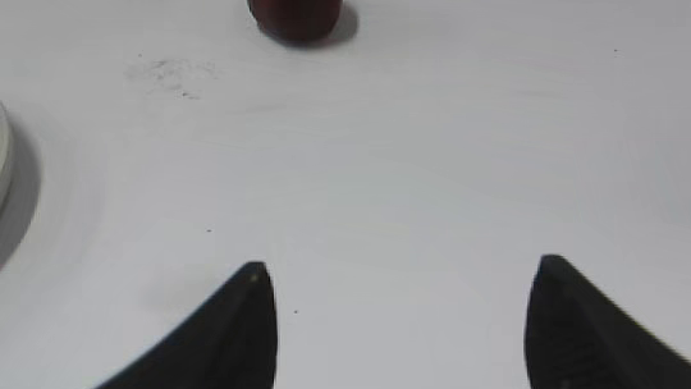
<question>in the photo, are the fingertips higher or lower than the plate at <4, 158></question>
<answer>The fingertips are lower in the photo.</answer>
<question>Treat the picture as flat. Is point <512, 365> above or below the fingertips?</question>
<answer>In the picture, point <512, 365> is below the fingertips.</answer>
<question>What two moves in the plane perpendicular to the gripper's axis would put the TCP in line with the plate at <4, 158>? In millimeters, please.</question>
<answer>You'd move 229 millimeters left and 68 millimeters down.</answer>
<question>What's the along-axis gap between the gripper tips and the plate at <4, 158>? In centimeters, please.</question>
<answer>24.7 centimeters from the fingertips.</answer>
